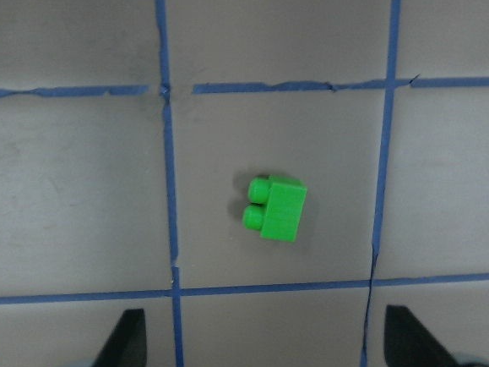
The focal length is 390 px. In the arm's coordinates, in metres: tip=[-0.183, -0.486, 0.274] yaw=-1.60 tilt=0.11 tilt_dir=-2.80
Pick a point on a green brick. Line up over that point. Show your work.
Green brick: pixel (274, 209)
Spot straight below the gripper: (234, 171)
Offset right in the picture: about 0.040 m
Offset up in the picture: about -0.035 m
Picture right, in the arm's axes = (cos(yaw), sin(yaw)) = (cos(-1.60), sin(-1.60)) = (-0.029, -1.000)
Picture up, in the arm's axes = (-sin(yaw), cos(yaw)) = (1.000, -0.029)
Move = offset right * picture right + offset up * picture up = 0.040 * (-0.029, -1.000) + (-0.035) * (1.000, -0.029) = (-0.036, -0.039) m
New position = tip + move = (-0.183, -0.486) + (-0.036, -0.039) = (-0.219, -0.525) m
Distance to move = sqrt((-0.036)^2 + (-0.039)^2) = 0.053 m
Lined up to begin with (within 0.02 m)? 0.053 >= 0.02, so no
